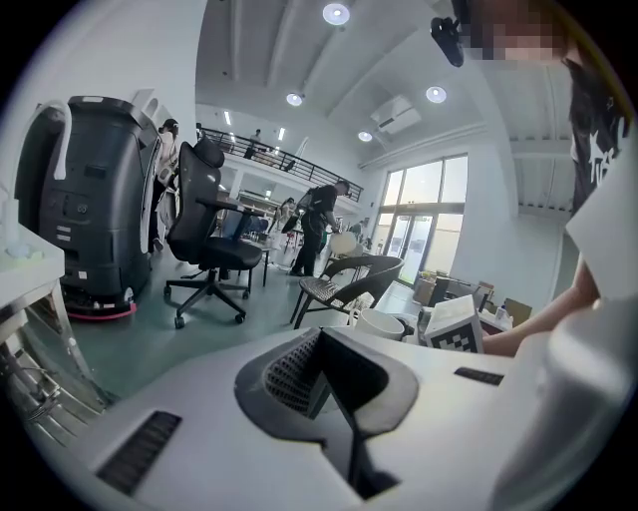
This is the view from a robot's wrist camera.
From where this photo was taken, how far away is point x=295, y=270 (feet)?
7.7 feet

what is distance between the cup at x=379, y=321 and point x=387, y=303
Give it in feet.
7.3 feet

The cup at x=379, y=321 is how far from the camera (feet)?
0.9 feet

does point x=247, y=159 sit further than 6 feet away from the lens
yes

